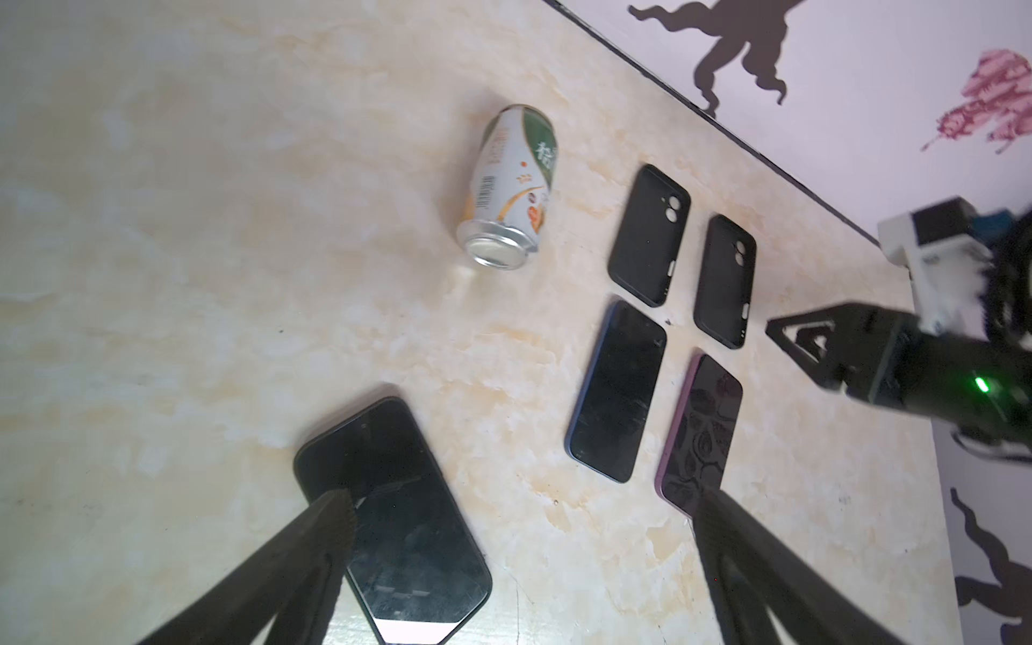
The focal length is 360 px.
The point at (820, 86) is 8.1 cm above the table.
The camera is 27.9 cm above the table.
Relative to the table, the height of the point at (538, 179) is 6.5 cm.
